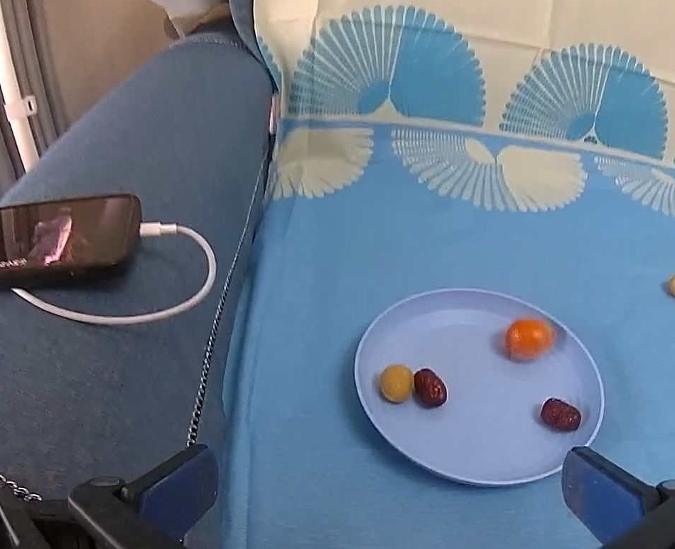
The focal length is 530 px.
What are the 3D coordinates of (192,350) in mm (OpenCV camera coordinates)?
(-99, 50, 349)

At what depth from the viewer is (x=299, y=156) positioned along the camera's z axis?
0.691 meters

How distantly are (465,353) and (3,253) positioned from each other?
35.6 cm

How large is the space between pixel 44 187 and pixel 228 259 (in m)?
0.176

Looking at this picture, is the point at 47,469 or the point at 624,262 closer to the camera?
the point at 47,469

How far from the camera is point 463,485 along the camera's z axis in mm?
337

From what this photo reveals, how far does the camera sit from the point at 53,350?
243 mm

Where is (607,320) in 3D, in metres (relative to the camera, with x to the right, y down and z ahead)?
(0.263, 0.042, 0.469)

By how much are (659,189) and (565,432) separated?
19.19 inches

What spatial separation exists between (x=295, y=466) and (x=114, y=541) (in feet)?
0.954

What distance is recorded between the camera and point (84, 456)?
8.63 inches

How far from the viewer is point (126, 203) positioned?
314 mm

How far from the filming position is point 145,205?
354mm

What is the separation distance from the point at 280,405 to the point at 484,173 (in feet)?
1.429

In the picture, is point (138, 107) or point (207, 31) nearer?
point (138, 107)

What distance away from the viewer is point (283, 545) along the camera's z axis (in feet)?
0.985

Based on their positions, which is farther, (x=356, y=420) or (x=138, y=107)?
(x=138, y=107)

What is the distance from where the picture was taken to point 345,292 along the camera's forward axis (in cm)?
50.0

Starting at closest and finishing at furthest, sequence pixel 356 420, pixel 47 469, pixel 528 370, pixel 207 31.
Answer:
pixel 47 469, pixel 356 420, pixel 528 370, pixel 207 31

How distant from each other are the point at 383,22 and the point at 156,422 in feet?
1.869

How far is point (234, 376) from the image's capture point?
40.5 centimetres

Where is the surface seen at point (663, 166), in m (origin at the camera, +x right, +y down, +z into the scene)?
(0.506, -0.183, 0.708)

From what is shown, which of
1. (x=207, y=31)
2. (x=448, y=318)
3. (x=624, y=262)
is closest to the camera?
(x=448, y=318)
